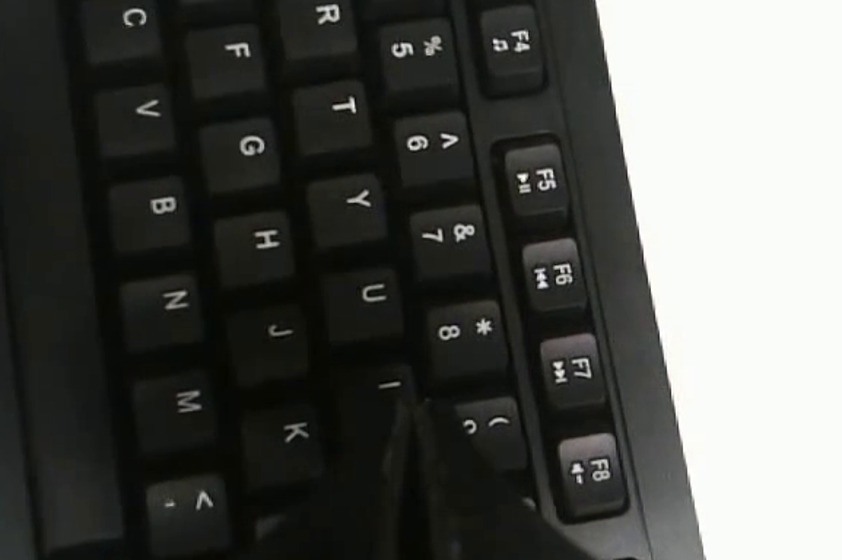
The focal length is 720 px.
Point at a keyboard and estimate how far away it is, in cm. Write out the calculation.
Position in the image: (313, 191)
Endpoints: (10, 319), (651, 319)
Size in the image = 651 - 10 = 641 px
Real size ≈ 12.5 cm
Distance from the camera = focal length · real size / size in the image = 720 · 12.5 / 641 = 14.0 cm
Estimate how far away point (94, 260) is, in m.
0.14
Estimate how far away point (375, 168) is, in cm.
14.5
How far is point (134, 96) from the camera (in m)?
0.14
